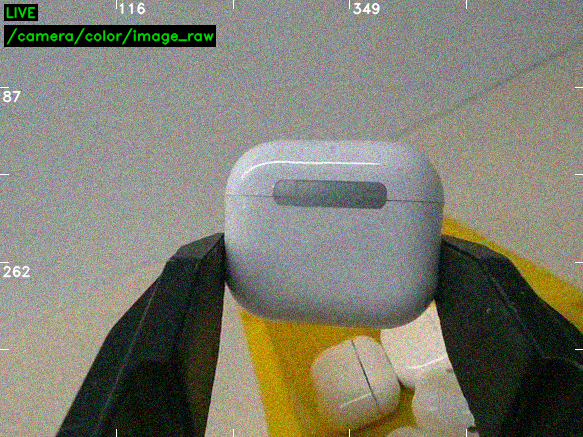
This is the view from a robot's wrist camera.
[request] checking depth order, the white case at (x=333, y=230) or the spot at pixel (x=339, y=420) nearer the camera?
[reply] Should be the white case at (x=333, y=230).
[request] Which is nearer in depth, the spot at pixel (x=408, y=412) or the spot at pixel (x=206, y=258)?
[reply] The spot at pixel (x=206, y=258) is nearer.
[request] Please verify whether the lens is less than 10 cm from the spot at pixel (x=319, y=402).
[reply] no
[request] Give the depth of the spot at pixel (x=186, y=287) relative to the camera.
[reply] Somewhere near 7.2 cm.
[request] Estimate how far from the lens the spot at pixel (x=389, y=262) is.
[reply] Roughly 8.6 cm from the viewpoint.
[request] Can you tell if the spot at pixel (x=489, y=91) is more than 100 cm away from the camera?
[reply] no
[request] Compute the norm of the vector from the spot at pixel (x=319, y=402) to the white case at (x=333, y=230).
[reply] Around 14.7 cm.
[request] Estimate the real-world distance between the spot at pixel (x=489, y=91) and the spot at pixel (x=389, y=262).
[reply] The distance is about 59.7 cm.
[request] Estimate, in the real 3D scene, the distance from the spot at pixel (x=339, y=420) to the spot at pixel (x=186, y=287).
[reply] I get 15.4 cm.
